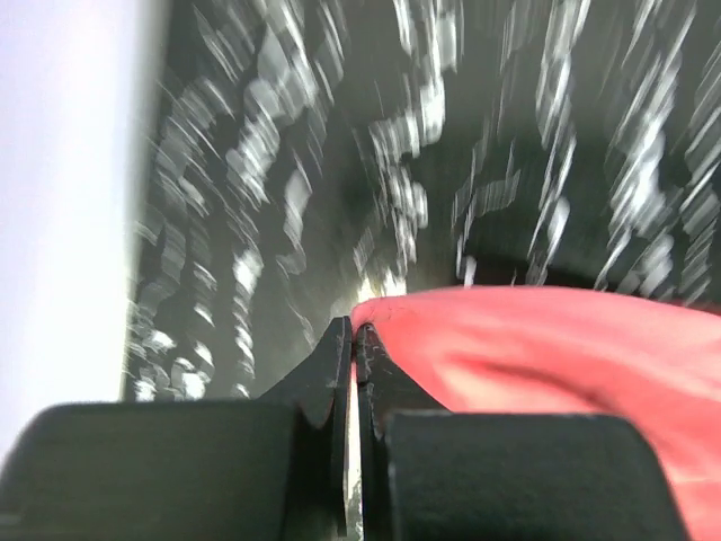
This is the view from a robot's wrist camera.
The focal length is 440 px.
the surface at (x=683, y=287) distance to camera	29.9 centimetres.
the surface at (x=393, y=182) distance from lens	33.5 centimetres.
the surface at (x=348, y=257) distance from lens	34.4 centimetres.
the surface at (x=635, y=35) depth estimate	29.9 centimetres.
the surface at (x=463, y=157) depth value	32.4 centimetres.
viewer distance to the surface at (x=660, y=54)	29.6 centimetres.
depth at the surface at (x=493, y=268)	32.3 centimetres.
